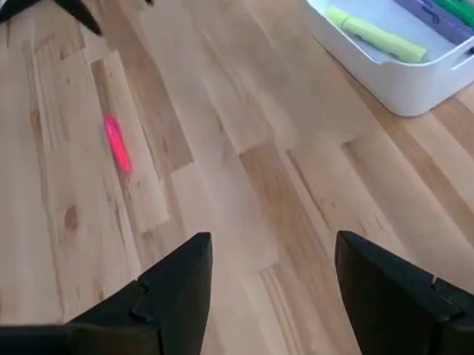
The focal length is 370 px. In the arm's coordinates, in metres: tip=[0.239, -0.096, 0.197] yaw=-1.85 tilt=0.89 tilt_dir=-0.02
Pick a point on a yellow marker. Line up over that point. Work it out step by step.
Yellow marker: at (388, 42)
Spot straight below the gripper: (339, 326)
Gap right in the image ≈ 0.081 m
Gap up in the image ≈ 0.256 m
Image right, in the arm's axes = (cos(yaw), sin(yaw)) = (cos(-1.85), sin(-1.85)) = (-0.276, -0.961)
Image up, in the arm's axes = (-sin(yaw), cos(yaw)) = (0.961, -0.276)
Move = gap right · image right + gap up · image up = 0.081 · (-0.276, -0.961) + 0.256 · (0.961, -0.276) = (0.224, -0.148) m
Target = tip + move = (0.239, -0.096) + (0.224, -0.148) = (0.463, -0.244) m
Distance to move = √(0.224² + (-0.148)²) = 0.268 m
Lined up before the move (within 0.02 m)? 0.268 ≥ 0.02, so no
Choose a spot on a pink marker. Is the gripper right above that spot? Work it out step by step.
Pink marker: at (117, 144)
Spot straight below the gripper: (339, 326)
Gap right in the image ≈ -0.224 m
Gap up in the image ≈ 0.202 m
Image right, in the arm's axes = (cos(yaw), sin(yaw)) = (cos(-1.85), sin(-1.85)) = (-0.276, -0.961)
Image up, in the arm's axes = (-sin(yaw), cos(yaw)) = (0.961, -0.276)
Move = gap right · image right + gap up · image up = -0.224 · (-0.276, -0.961) + 0.202 · (0.961, -0.276) = (0.256, 0.160) m
Target = tip + move = (0.239, -0.096) + (0.256, 0.160) = (0.495, 0.064) m
Distance to move = √(0.256² + 0.160²) = 0.302 m
Lined up (within 0.02 m)? 0.302 ≥ 0.02, so no
